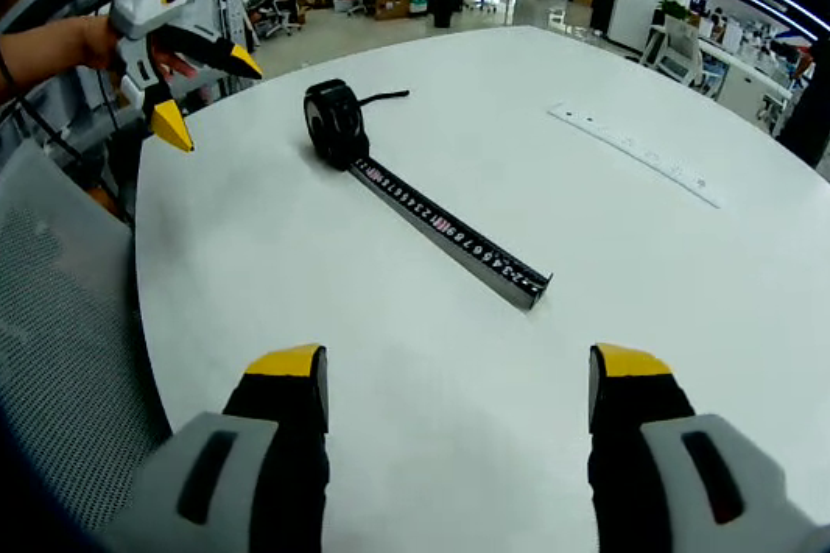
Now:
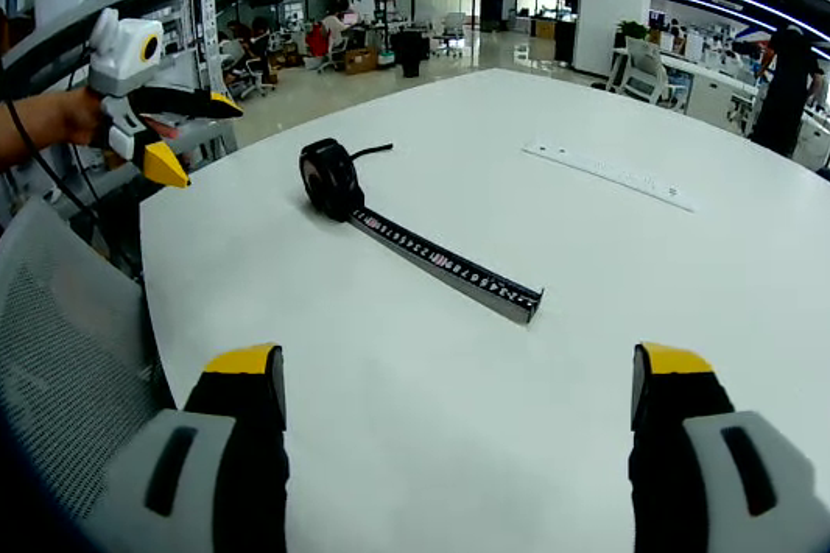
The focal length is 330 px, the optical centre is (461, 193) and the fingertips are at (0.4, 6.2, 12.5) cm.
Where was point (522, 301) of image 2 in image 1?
[526, 284]
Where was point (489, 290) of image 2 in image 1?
[492, 267]
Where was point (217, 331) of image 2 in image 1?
[202, 281]
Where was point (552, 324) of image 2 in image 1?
[555, 313]
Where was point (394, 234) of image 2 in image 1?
[396, 190]
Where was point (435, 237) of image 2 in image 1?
[441, 198]
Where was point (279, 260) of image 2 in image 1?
[271, 208]
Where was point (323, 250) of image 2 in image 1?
[320, 200]
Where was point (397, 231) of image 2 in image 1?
[400, 187]
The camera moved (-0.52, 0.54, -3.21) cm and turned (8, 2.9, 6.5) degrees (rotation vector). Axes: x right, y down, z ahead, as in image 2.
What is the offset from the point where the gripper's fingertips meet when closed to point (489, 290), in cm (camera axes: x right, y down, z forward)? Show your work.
In image 1: (492, 267)
Lens distortion: too large to triangulate
Depth ≈ 27.2 cm
Right of the camera ≈ 2.4 cm
Down from the camera ≈ 8.2 cm
From the fingertips = (right, down, depth) − fingertips = (2.4, 8.2, 27.2) − (0.4, 6.2, 12.5) = (2.0, 2.0, 14.7) cm
If I closed now, would that point be between the fingertips? no
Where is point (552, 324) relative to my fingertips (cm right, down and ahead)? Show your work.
In image 1: (555, 313)
Lens distortion: too large to triangulate
Depth ≈ 25.5 cm
Right of the camera ≈ 7.6 cm
Down from the camera ≈ 11.0 cm
From the fingertips = (right, down, depth) − fingertips = (7.6, 11.0, 25.5) − (0.4, 6.2, 12.5) = (7.2, 4.8, 13.0) cm
If I closed now, would that point be between the fingertips? no
